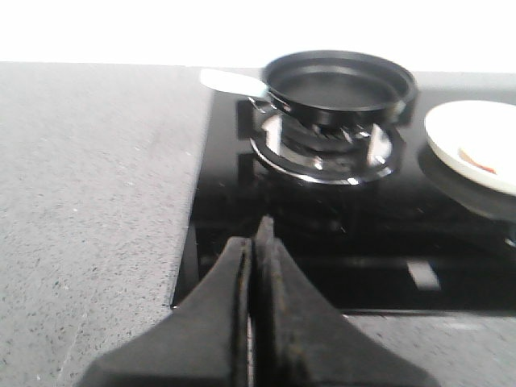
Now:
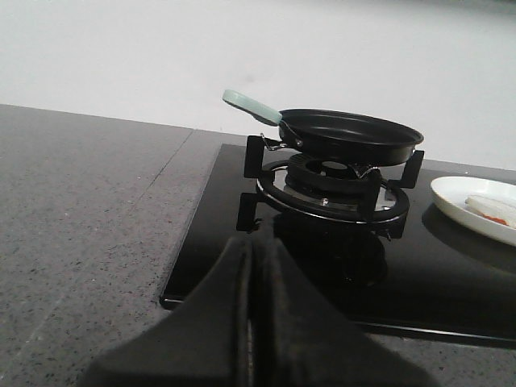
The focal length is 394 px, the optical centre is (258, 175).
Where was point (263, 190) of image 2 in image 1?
[258, 152]
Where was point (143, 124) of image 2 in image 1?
[132, 67]
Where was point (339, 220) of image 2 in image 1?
[332, 182]
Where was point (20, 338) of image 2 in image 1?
[59, 359]
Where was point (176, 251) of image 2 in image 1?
[180, 243]
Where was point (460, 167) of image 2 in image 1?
[465, 76]
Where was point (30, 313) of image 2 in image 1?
[62, 332]
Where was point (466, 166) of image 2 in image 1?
[472, 74]
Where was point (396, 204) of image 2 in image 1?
[390, 151]
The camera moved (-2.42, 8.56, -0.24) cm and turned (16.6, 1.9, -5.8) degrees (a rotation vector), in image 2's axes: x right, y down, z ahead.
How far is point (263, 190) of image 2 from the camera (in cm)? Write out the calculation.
In image 1: (258, 152)
Lens distortion: small
With the camera's turn undone = (258, 152) rotated by (-16.6, -1.9, 5.8) degrees = (241, 267)
Disparity in y = 267 − 190 = 77 px
Pixels from centre = 267 − 175 = 92 px
Depth = (focal length × move down − pixels from centre × move ahead) ÷ disparity = (394 × 8.56 − 92 × (-0.24)) ÷ 77 = (3372.64 − (-22.08)) ÷ 77 = 3394.72 ÷ 77 = 44.1 cm
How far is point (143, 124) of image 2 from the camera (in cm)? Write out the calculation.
In image 1: (132, 67)
Lens distortion: small
With the camera's turn undone = (132, 67) rotated by (-16.6, -1.9, 5.8) degrees = (128, 171)
Disparity in y = 171 − 124 = 47 px
Pixels from centre = 171 − 175 = -4 px
Depth = (focal length × move down − pixels from centre × move ahead) ÷ disparity = (394 × 8.56 − (-4) × (-0.24)) ÷ 47 = (3372.64 − 0.96) ÷ 47 = 3371.68 ÷ 47 = 71.7 cm
